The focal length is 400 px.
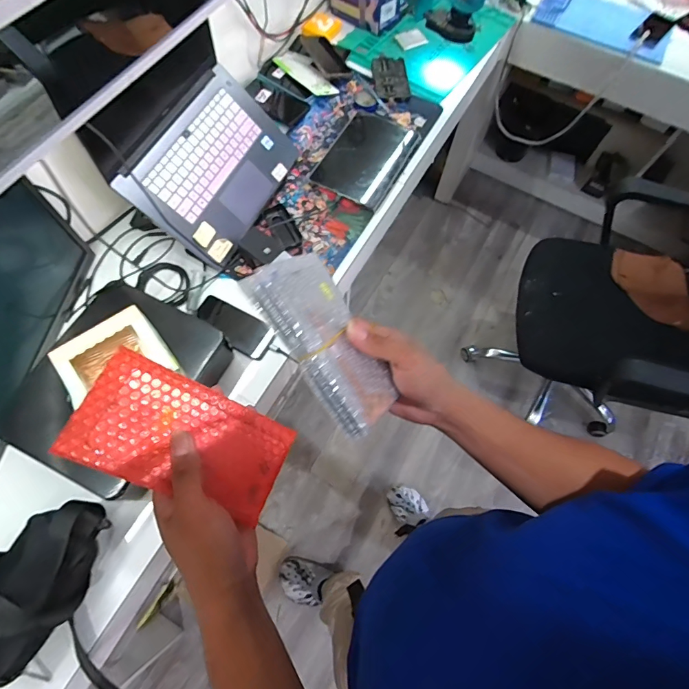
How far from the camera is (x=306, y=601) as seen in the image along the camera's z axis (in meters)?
1.181

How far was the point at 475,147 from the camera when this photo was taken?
5.434ft

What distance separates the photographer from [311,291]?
36.7 cm

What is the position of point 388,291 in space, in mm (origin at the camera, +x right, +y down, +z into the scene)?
(186, -223, 1660)

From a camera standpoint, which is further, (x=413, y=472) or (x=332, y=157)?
(x=413, y=472)

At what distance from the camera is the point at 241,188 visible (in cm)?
81.3

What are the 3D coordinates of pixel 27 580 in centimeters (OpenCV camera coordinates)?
(-41.7, 30.9, 52.0)

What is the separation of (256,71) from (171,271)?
556 millimetres

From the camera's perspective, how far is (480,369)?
1.544 metres

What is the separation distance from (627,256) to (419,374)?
3.546 ft

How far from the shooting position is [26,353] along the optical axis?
70.6 centimetres

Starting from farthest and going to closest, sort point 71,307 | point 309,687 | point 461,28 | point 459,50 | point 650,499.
point 309,687 > point 459,50 > point 461,28 > point 71,307 > point 650,499

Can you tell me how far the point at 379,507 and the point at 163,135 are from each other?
1.208 m

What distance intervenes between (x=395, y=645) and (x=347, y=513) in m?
1.098

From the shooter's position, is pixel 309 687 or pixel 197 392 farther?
pixel 309 687

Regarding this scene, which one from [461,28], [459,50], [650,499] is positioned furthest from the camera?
[459,50]

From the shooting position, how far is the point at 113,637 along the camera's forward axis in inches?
23.92

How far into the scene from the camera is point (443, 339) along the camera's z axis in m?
1.583

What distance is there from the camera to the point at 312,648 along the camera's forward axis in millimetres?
1195

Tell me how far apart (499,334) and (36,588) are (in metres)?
1.474

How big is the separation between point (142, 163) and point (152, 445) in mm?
572

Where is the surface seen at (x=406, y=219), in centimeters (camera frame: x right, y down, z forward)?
(26.5, -54.1, 170.6)

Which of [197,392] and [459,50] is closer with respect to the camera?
[197,392]
